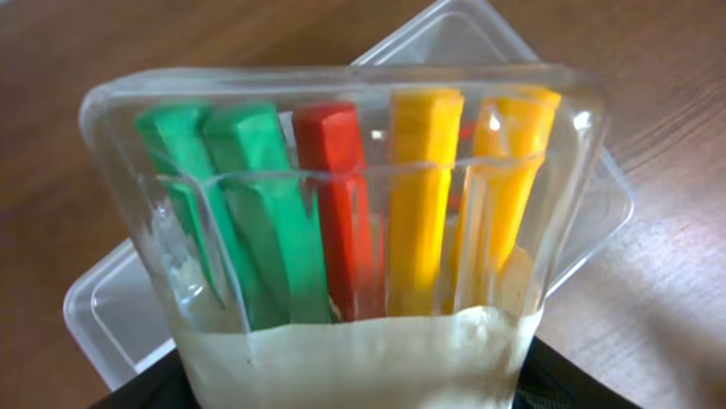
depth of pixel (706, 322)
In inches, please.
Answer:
13
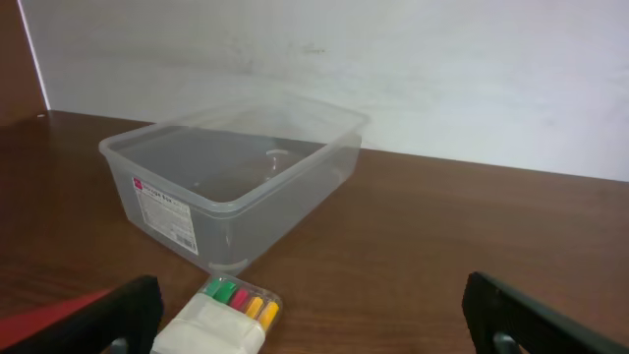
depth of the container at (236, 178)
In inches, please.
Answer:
19
